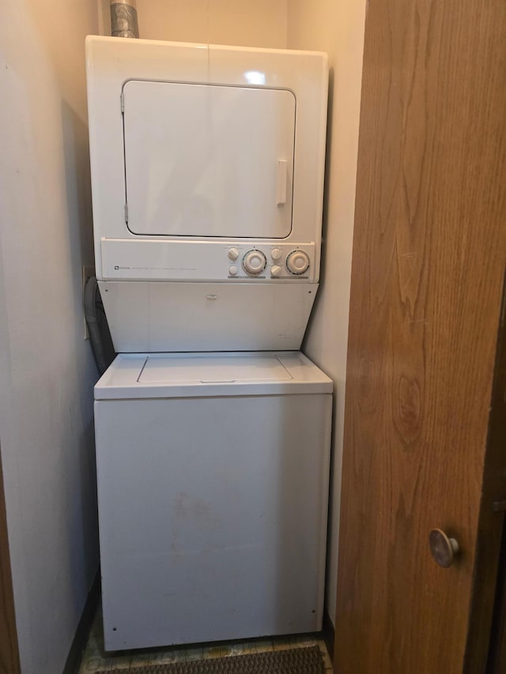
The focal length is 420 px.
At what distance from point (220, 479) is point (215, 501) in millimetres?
81

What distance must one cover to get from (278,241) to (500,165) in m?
1.05

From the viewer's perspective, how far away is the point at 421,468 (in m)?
0.68

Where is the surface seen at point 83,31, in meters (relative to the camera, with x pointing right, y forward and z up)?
(-0.68, 1.66, 1.22)

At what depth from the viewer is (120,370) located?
151cm

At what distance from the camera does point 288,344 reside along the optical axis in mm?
1781

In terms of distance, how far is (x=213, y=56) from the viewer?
4.53 ft

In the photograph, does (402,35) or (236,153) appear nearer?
(402,35)

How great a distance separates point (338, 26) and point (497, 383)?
1.40 m

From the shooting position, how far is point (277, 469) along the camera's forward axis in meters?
1.45

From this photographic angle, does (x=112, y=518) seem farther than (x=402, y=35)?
Yes

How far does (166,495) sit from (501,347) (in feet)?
3.90

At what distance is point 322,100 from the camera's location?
4.75ft

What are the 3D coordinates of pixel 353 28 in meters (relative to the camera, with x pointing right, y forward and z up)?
(0.31, 1.28, 0.95)

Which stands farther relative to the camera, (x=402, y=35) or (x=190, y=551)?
(x=190, y=551)

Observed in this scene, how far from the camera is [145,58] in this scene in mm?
1355

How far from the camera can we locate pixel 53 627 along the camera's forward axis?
4.15ft

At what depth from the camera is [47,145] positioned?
1.30 metres

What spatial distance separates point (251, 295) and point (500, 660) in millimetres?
1251

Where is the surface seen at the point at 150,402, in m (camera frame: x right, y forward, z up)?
(-0.33, 1.35, -0.21)

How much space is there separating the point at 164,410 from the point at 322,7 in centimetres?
154
